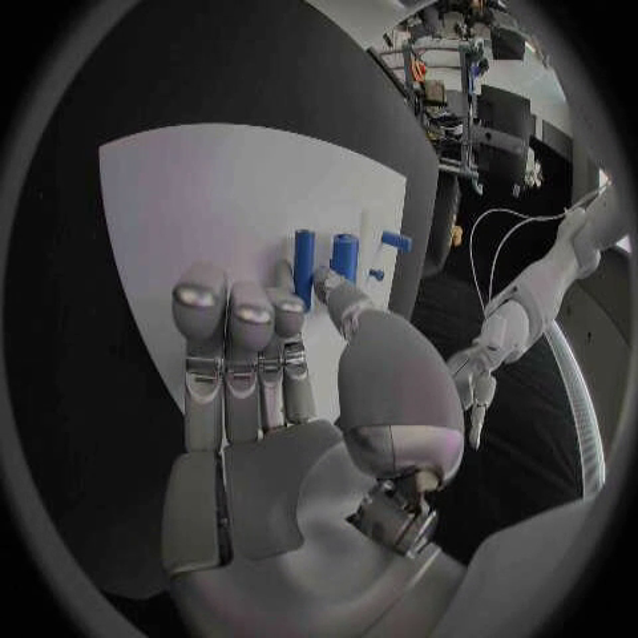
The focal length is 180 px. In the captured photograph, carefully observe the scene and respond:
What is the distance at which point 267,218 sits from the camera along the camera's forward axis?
0.384ft

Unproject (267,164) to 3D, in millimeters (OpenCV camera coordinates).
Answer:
(-31, -84, 102)

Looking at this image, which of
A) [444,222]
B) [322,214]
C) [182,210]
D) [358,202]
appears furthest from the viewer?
[444,222]

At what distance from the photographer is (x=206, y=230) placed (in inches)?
3.55

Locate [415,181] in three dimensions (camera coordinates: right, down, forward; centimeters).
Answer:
(23.0, -24.7, 31.9)

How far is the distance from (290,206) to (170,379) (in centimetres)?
13.4

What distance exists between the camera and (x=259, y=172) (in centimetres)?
10.0

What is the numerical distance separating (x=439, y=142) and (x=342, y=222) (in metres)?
1.345

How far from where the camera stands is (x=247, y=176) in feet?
0.315

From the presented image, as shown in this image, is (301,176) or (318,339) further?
(318,339)

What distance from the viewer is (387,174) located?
0.215m

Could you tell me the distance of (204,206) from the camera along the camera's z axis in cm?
8.4

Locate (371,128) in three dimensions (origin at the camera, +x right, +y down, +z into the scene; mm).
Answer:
(72, -188, 166)

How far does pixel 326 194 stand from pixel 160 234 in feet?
0.436

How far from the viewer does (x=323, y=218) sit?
6.09 inches

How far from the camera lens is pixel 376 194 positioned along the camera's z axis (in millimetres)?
207

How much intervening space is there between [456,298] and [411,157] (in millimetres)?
2321

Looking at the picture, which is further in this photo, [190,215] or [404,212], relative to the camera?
[404,212]

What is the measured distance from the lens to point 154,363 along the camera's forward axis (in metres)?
0.087

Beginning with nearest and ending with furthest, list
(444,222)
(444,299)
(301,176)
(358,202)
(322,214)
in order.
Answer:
(301,176), (322,214), (358,202), (444,222), (444,299)

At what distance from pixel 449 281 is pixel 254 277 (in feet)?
10.023

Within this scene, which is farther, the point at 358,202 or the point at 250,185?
the point at 358,202

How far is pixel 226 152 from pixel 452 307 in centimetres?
236.0
